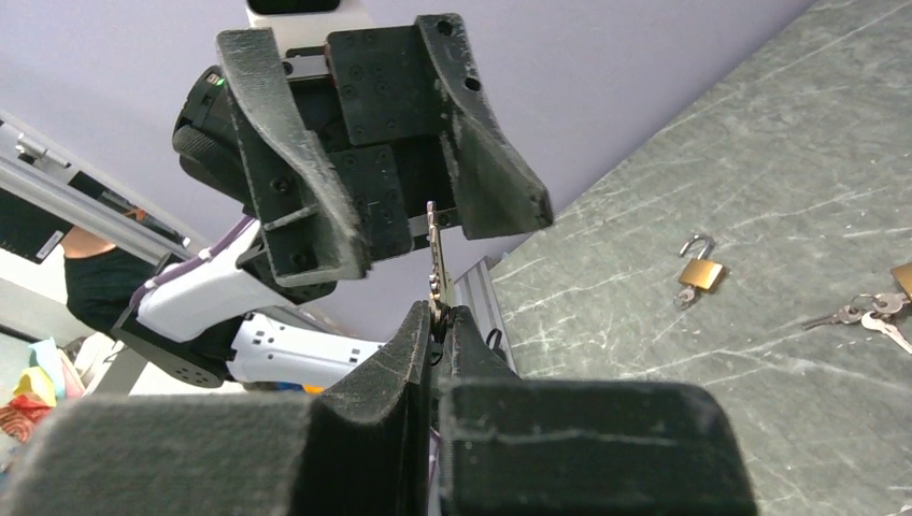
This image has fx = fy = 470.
**Question:** Making a two-panel strip of the key seen at <846, 316> and the brass padlock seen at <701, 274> arranged as they are in the photo, which panel goes on the left, the key seen at <846, 316> or the brass padlock?
**Answer:** the brass padlock

**Question:** To slide the brass padlock away from the centre of the photo, which side of it should you push on, left or right?
**Answer:** left

**Question:** Which way should the gripper move sideways to back away from the key seen at <846, 316>, left or right, from the camera's view?
**Answer:** left

